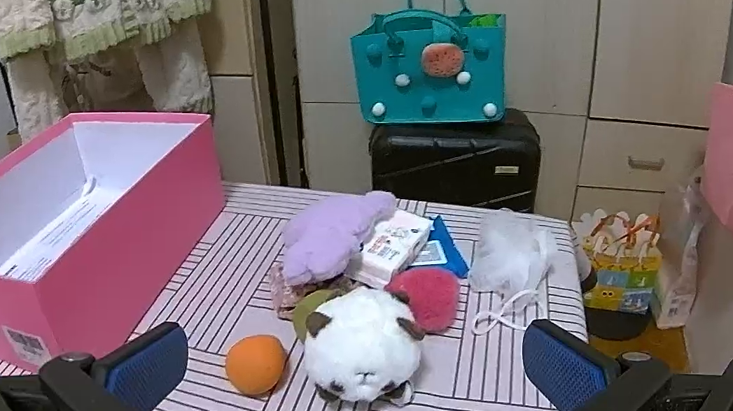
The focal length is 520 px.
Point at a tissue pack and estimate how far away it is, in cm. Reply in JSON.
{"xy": [392, 244], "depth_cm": 43.3}
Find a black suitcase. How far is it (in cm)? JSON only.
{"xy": [455, 159], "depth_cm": 101.9}
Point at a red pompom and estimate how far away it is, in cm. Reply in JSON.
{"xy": [427, 296], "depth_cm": 38.5}
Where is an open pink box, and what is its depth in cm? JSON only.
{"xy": [80, 277], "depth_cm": 33.8}
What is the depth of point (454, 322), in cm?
40.8
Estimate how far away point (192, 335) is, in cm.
40.4
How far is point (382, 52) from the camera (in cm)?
98.6
